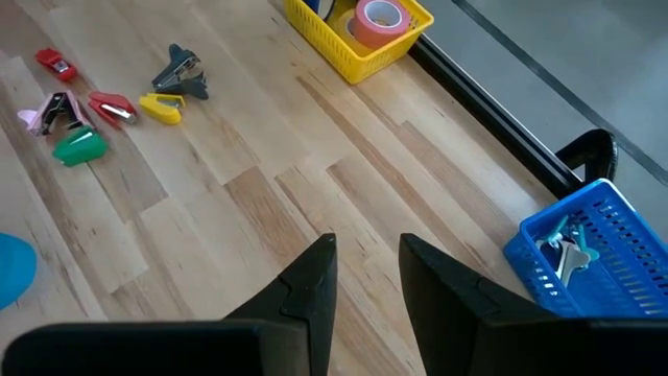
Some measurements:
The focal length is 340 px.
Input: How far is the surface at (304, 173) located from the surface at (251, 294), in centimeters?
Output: Straight line: 12.3cm.
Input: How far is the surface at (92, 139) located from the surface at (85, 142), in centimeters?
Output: Straight line: 0.6cm.
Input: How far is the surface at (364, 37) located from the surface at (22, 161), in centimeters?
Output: Straight line: 35.4cm.
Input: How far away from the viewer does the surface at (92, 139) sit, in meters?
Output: About 0.306m from the camera.
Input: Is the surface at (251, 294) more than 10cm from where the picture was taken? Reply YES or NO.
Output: YES.
